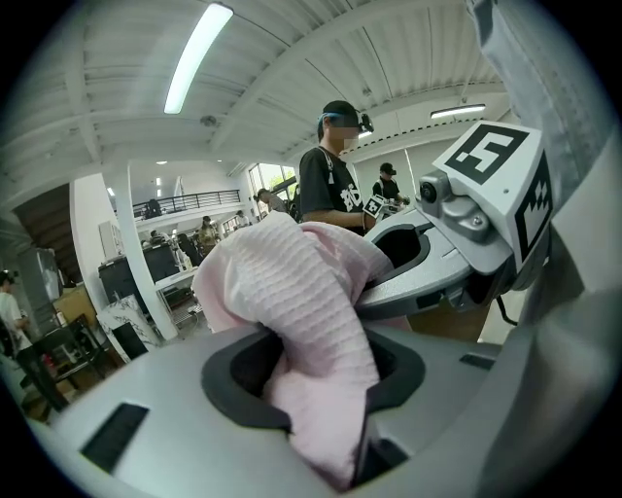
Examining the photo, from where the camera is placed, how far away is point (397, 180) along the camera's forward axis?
3.841m

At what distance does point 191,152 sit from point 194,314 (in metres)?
2.597

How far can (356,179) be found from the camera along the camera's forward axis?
4511 millimetres

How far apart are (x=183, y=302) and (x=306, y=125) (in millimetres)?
3876

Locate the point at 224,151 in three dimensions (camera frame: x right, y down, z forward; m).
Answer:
(-1.625, -1.839, 2.237)

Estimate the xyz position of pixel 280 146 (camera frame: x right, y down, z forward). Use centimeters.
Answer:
(-71.9, -239.2, 299.0)

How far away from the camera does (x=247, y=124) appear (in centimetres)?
190.9

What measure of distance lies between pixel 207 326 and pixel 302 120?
3.701 m

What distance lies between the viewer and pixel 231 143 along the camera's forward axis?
2.267m

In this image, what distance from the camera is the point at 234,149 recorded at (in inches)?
93.90

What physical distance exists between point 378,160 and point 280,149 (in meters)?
2.970

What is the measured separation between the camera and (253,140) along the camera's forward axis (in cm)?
243.8

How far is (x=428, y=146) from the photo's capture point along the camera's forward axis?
301.8 cm

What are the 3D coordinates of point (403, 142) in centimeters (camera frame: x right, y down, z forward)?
(266.0, -305.2, 325.5)

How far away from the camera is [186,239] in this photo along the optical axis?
96.05 inches

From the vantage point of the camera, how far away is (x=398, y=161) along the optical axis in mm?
3633
